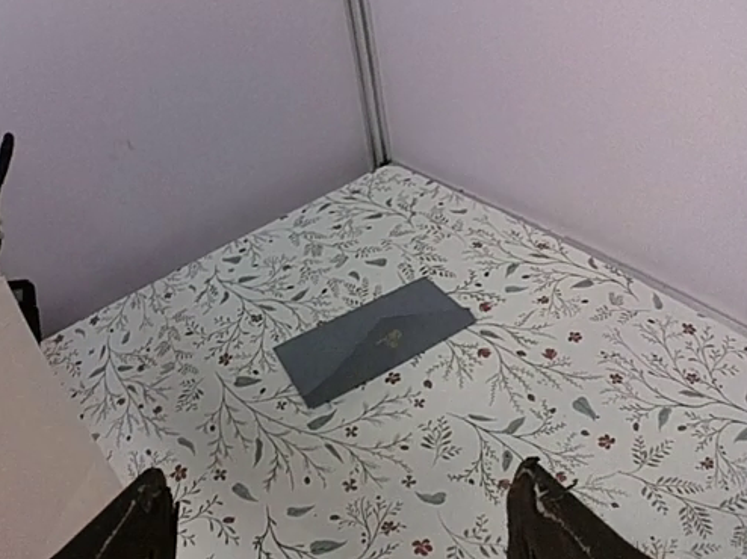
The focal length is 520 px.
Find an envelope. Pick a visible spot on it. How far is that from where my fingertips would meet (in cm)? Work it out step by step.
Where the fingertips would meet: at (339, 492), depth ≈ 9.3 cm
Envelope: at (377, 337), depth ≈ 59.6 cm
Forward = object depth - fingertip depth = 59.6 - 9.3 = 50.3 cm
Right of the fingertips ≈ 5.1 cm
Down from the fingertips ≈ 7.5 cm
Total distance = sqrt(forward^2 + right^2 + down^2) = sqrt(50.3^2 + 5.1^2 + 7.5^2) = 51.1 cm
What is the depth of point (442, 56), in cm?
75.5
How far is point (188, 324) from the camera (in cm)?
67.6
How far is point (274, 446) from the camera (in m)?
0.492
